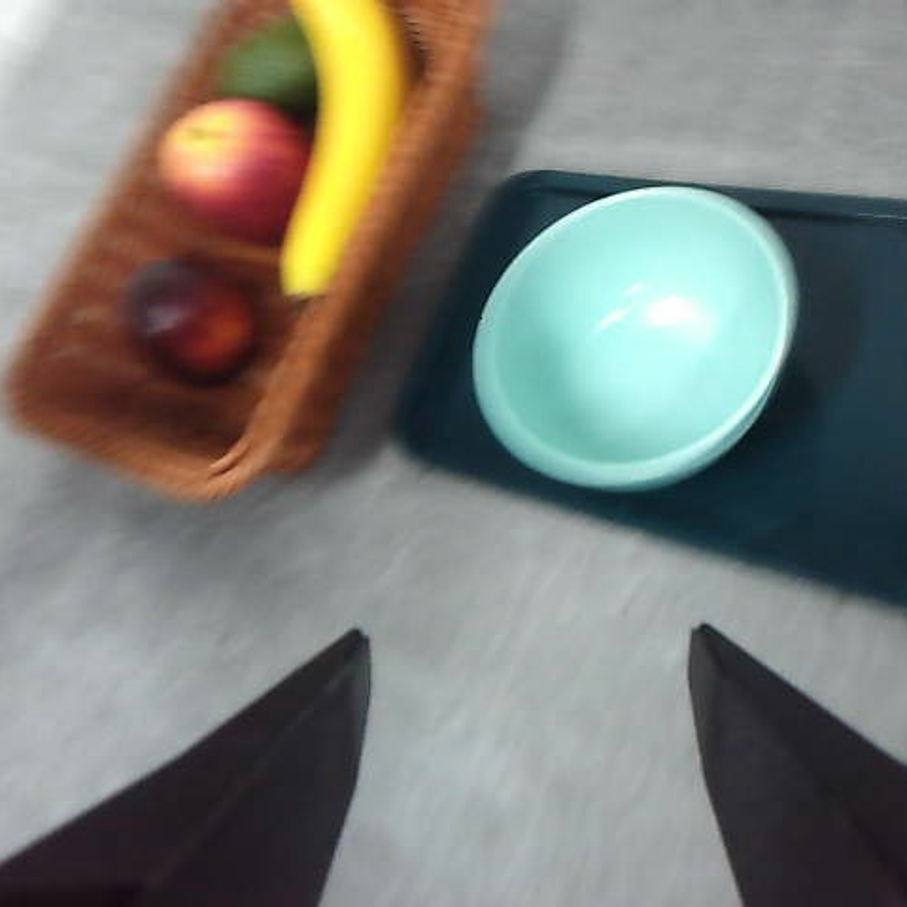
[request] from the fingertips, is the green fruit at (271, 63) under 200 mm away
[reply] No.
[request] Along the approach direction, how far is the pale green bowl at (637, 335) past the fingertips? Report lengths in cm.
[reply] 27 cm ahead.
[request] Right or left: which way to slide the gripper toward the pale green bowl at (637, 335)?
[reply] Right.
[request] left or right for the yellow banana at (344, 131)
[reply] Looks like left.
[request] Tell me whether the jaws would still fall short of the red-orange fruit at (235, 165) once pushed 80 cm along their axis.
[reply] No.
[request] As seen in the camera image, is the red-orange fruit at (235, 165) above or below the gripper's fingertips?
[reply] The red-orange fruit at (235, 165) appears above the gripper's fingertips in the camera image.
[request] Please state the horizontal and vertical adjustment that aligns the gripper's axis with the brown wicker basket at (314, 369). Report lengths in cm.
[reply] The gripper should go 9 cm to the left and 3 cm down.
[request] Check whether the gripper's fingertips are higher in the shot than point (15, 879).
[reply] Yes.
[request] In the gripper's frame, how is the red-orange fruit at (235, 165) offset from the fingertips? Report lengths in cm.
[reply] In the end effector's own frame, reaching the red-orange fruit at (235, 165) takes a move of 15 cm to the left, 5 cm up and 35 cm forward.
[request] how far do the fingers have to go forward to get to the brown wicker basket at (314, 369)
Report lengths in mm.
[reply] Roughly 258 mm.
